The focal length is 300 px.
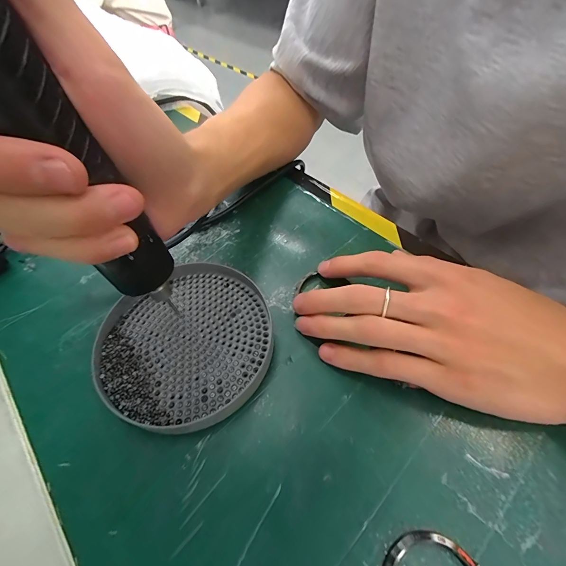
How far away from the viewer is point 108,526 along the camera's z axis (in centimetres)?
15.4

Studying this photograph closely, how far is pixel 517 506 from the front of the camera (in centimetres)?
14.8

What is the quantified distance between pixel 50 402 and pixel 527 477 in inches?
10.95

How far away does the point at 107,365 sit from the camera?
193 millimetres

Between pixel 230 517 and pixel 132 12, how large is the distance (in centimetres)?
103.4

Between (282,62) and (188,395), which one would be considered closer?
(188,395)

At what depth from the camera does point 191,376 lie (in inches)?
7.50

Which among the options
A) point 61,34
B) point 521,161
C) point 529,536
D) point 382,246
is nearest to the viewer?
point 61,34

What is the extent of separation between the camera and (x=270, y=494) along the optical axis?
0.521 ft

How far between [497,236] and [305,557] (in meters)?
0.292

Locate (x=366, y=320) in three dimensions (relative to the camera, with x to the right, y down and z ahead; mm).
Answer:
(48, 22, 174)

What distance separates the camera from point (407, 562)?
0.141 metres

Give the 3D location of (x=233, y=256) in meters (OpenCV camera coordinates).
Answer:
(-0.042, -0.022, 0.256)

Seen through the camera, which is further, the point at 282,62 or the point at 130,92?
the point at 282,62

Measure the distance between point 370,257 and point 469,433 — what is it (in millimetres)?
117

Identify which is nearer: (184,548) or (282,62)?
(184,548)

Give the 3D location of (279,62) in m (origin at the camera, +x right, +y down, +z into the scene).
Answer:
(-0.003, -0.218, 0.299)

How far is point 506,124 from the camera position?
0.188m

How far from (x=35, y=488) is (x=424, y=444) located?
0.217m

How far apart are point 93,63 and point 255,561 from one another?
0.220 m

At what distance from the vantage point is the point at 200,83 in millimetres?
466

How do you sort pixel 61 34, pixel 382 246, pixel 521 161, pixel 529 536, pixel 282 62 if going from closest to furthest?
pixel 61 34, pixel 529 536, pixel 521 161, pixel 382 246, pixel 282 62

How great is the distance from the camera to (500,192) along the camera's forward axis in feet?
0.728
